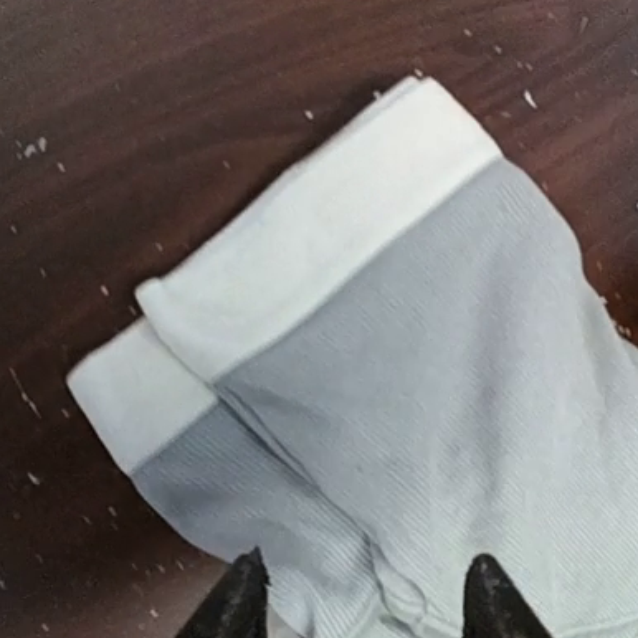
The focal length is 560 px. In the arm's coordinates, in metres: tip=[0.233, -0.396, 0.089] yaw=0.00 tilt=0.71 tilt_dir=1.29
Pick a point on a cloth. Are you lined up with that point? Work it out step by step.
Cloth: at (404, 338)
Going straight down, the gripper lands at: (315, 523)
Offset right in the picture ≈ 0.026 m
Offset up in the picture ≈ 0.056 m
Picture right, in the arm's axes = (cos(yaw), sin(yaw)) = (cos(0.00), sin(0.00)) = (1.000, 0.000)
Picture up, in the arm's axes = (-sin(yaw), cos(yaw)) = (0.000, 1.000)
Move = offset right * picture right + offset up * picture up = 0.026 * (1.000, 0.000) + 0.056 * (0.000, 1.000) = (0.026, 0.056) m
Target = tip + move = (0.233, -0.396) + (0.026, 0.056) = (0.259, -0.340) m
Distance to move = sqrt(0.026^2 + 0.056^2) = 0.062 m
Lined up (within 0.02 m)? 0.062 >= 0.02, so no
